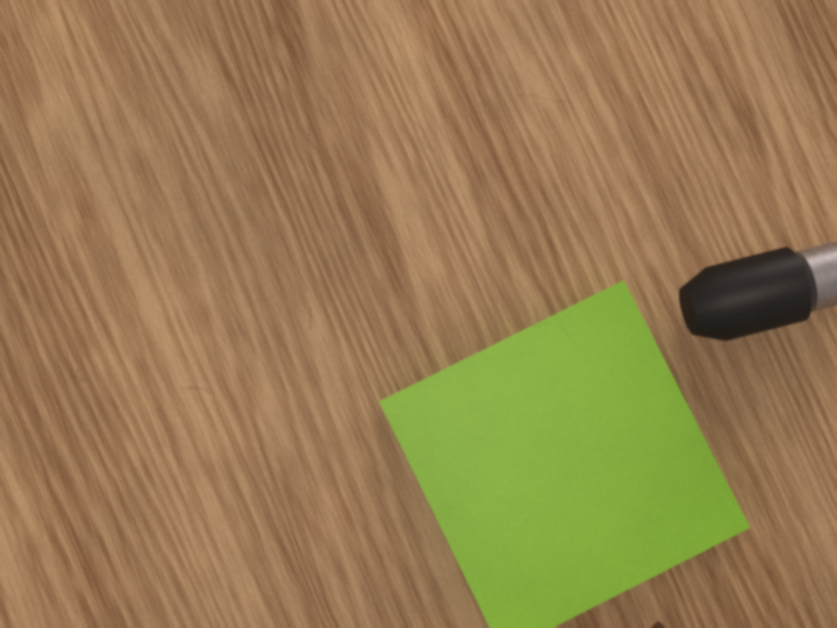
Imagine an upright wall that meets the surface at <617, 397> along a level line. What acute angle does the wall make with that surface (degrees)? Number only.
90

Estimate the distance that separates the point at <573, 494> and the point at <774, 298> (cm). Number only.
7

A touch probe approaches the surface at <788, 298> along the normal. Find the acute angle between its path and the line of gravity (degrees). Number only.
19

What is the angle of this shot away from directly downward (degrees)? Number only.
4

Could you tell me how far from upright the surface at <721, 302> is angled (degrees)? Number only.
66

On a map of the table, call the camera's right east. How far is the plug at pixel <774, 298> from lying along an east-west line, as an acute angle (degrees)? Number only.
14

